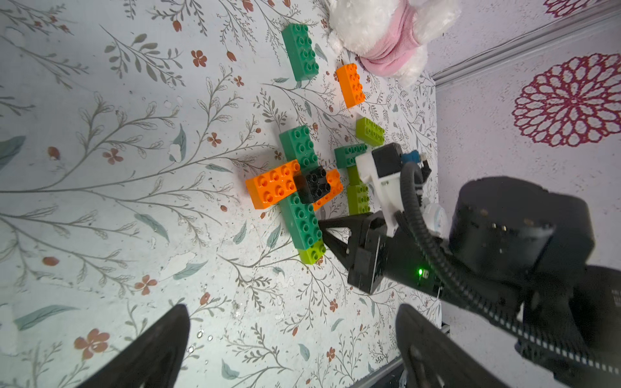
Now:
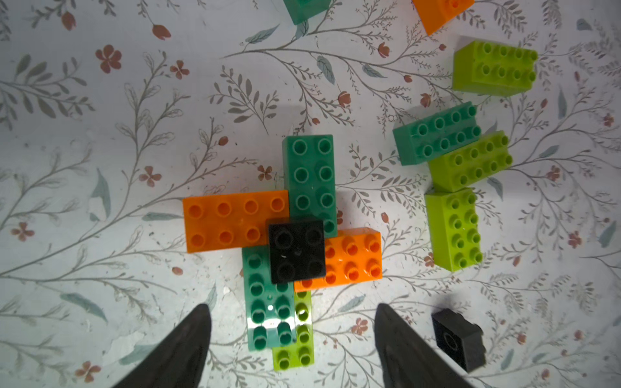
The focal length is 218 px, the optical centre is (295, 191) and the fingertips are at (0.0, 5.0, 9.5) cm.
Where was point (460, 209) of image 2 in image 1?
[362, 193]
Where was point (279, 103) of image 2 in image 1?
[287, 118]
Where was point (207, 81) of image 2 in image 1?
[253, 93]
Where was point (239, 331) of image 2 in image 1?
[257, 257]
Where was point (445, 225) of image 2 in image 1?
[357, 201]
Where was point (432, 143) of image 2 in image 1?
[352, 158]
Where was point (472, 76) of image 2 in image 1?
[364, 132]
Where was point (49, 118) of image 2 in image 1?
[152, 80]
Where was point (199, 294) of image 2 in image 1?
[236, 227]
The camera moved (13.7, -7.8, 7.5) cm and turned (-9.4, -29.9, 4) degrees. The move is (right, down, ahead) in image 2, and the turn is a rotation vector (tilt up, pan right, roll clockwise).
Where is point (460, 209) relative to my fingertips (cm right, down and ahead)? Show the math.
Same point in image 1: (362, 193)
Lens distortion: small
Without the rotation = (362, 193) rotated by (9.4, 29.9, -4) degrees = (530, 137)
Parallax in y = 137 - 209 = -72 px
Pixels from centre = 137 - 191 = -54 px
Depth = (focal length · move down - pixels from centre · move ahead) / parallax = (218 · (-7.8) - (-54) · 7.5) / (-72) = (-1700.4 - (-405)) / (-72) = -1295.4 / (-72) = 18.0 cm
Right of the camera = (x - centre x) · depth / focal length = (460 - 295) · 18.0 / 218 = 13.6 cm
Down from the camera = (y - centre y) · depth / focal length = (209 - 191) · 18.0 / 218 = 1.5 cm
From the fingertips = (right, down, depth) - fingertips = (13.6, 1.5, 18.0) - (0.0, 5.0, 9.5) = (13.6, -3.5, 8.5) cm
Is that point where the fingertips would close? no
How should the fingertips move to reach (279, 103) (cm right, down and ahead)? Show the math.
Same point in image 1: (287, 118)
Lens distortion: small
Without the rotation = (287, 118) rotated by (9.4, 29.9, -4) degrees = (406, 58)
Parallax in x = 406 - 279 = 127 px
Pixels from centre = 406 - 295 = 111 px
Depth = (focal length · move right - pixels from centre · move ahead) / parallax = (218 · 13.7 - 111 · 7.5) / 127 = (2986.6 - 832.5) / 127 = 2154.1 / 127 = 17.0 cm
Right of the camera ≈ -1.3 cm
Down from the camera ≈ -6.5 cm
From the fingertips = (right, down, depth) - fingertips = (-1.3, -6.5, 17.0) - (0.0, 5.0, 9.5) = (-1.3, -11.5, 7.5) cm
Is that point where the fingertips would close? no
